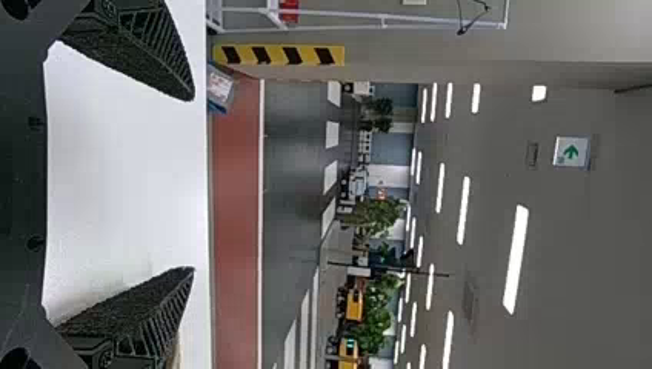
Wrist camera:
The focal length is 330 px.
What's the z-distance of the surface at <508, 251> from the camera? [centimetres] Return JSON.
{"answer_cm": 407}
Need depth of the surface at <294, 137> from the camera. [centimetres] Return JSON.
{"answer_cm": 422}
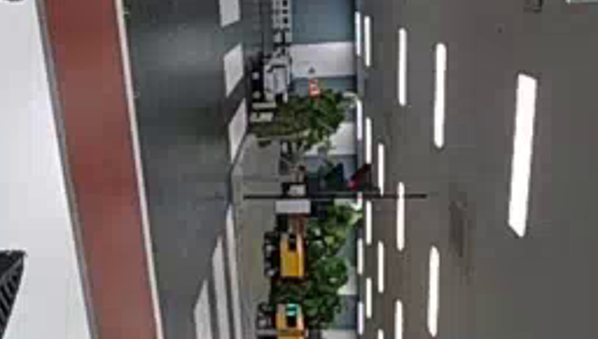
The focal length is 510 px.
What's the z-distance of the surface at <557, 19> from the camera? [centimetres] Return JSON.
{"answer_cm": 349}
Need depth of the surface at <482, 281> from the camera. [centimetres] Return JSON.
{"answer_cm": 533}
